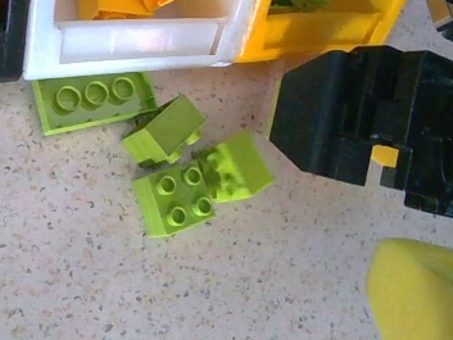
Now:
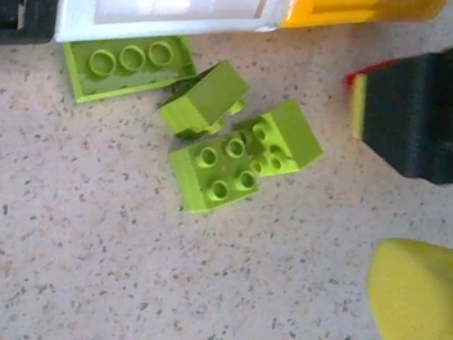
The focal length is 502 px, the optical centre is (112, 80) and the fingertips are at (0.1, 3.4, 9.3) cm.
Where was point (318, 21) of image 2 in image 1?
[270, 56]
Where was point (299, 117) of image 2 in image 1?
[250, 145]
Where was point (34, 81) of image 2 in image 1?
[4, 116]
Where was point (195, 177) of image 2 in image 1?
[155, 203]
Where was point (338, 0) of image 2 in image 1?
[287, 37]
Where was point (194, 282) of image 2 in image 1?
[156, 304]
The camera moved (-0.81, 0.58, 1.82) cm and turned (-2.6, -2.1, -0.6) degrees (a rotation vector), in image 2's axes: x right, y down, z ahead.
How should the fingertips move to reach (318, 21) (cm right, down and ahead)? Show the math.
Same point in image 1: (270, 56)
Lens distortion: small
Corrected for the turn = (270, 56) rotated by (2.6, 2.1, 0.6) degrees = (291, 34)
Shift in x = 291 − 318 = -27 px
Pixels from centre = 291 − 112 = 179 px
Depth = (focal length × move right − pixels from centre × move ahead) / shift = (502 × (-0.81) − 179 × 1.82) / (-27) = (-406.62 − 325.78) / (-27) = -732.4 / (-27) = 27.1 cm
Right of the camera = (x − centre x) × depth / focal length = (318 − 112) × 27.1 / 502 = 11.1 cm
Down from the camera = (y − centre y) × depth / focal length = (21 − 80) × 27.1 / 502 = -3.2 cm
From the fingertips = (right, down, depth) − fingertips = (11.1, -3.2, 27.1) − (0.1, 3.4, 9.3) = (11.0, -6.6, 17.8) cm
Is that point where the fingertips would close? no
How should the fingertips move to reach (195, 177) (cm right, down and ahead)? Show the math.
Same point in image 1: (155, 203)
Lens distortion: small
Corrected for the turn = (155, 203) rotated by (2.6, 2.1, 0.6) degrees = (172, 180)
Shift in x = 172 − 195 = -23 px
Pixels from centre = 172 − 112 = 60 px
Depth = (focal length × move right − pixels from centre × move ahead) / shift = (502 × (-0.81) − 60 × 1.82) / (-23) = (-406.62 − 109.2) / (-23) = -515.82 / (-23) = 22.4 cm
Right of the camera = (x − centre x) × depth / focal length = (195 − 112) × 22.4 / 502 = 3.7 cm
Down from the camera = (y − centre y) × depth / focal length = (177 − 80) × 22.4 / 502 = 4.3 cm
From the fingertips = (right, down, depth) − fingertips = (3.7, 4.3, 22.4) − (0.1, 3.4, 9.3) = (3.6, 0.9, 13.1) cm
Is that point where the fingertips would close? no
